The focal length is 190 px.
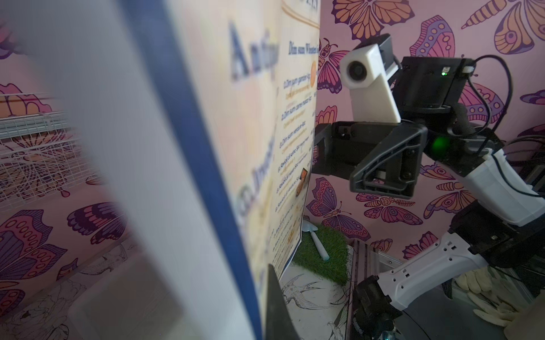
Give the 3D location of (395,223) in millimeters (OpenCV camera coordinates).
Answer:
(467, 189, 673)

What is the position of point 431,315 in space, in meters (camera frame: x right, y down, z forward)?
(0.493, 0.408, 0.559)

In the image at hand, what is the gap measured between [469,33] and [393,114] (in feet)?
1.70

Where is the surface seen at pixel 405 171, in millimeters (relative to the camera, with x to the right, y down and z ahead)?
(130, 4, 175)

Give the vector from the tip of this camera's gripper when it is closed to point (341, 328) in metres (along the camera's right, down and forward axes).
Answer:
(0.207, 0.351, 0.410)

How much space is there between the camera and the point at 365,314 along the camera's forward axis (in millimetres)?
465

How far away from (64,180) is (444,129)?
2.561 ft

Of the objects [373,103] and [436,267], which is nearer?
[373,103]

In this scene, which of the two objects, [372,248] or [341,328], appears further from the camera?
[372,248]

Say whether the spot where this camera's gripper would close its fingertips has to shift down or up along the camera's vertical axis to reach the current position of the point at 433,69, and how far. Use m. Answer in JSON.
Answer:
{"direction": "up", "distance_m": 0.151}

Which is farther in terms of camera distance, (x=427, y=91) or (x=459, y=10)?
(x=459, y=10)

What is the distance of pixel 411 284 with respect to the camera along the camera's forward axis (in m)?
0.42

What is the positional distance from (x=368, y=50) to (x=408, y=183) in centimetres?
11.7

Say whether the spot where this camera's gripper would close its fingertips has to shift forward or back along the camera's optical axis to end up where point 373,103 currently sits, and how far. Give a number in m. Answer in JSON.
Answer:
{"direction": "forward", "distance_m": 0.102}

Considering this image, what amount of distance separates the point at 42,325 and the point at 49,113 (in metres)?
0.46

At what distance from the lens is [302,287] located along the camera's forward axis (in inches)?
22.93

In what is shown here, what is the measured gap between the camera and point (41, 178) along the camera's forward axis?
447mm

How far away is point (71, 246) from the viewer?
539 millimetres

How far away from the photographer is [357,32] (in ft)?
1.82

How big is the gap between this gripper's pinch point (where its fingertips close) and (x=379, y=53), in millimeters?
193

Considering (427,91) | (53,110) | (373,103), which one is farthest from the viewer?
(53,110)

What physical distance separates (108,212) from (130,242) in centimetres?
11.9

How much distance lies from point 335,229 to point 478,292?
458 mm

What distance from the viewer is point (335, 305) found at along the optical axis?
55.1 centimetres

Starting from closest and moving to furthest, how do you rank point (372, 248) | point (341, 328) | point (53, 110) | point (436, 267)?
point (436, 267) → point (53, 110) → point (341, 328) → point (372, 248)

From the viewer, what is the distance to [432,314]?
56.1 centimetres

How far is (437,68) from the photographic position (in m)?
0.21
